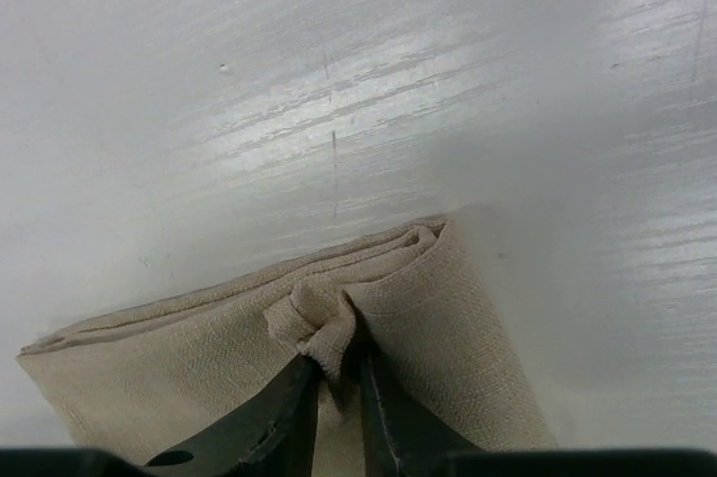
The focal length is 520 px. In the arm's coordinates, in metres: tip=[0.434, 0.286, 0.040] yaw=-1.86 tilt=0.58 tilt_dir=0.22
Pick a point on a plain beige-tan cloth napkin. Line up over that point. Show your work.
Plain beige-tan cloth napkin: pixel (138, 378)
Going straight down, the gripper lands at: (339, 360)
Error right in the image ≈ -0.075 m
Error up in the image ≈ -0.019 m
Image right, in the arm's axes = (cos(yaw), sin(yaw)) = (cos(-1.86), sin(-1.86)) = (-0.285, -0.958)
Image up, in the arm's axes = (-sin(yaw), cos(yaw)) = (0.958, -0.285)
Move = error right · image right + error up · image up = -0.075 · (-0.285, -0.958) + (-0.019) · (0.958, -0.285) = (0.003, 0.077) m
Goal = tip + move = (0.434, 0.286) + (0.003, 0.077) = (0.437, 0.363) m
Distance to move = √(0.003² + 0.077²) = 0.077 m
Lined up already (within 0.02 m)? 0.077 ≥ 0.02, so no
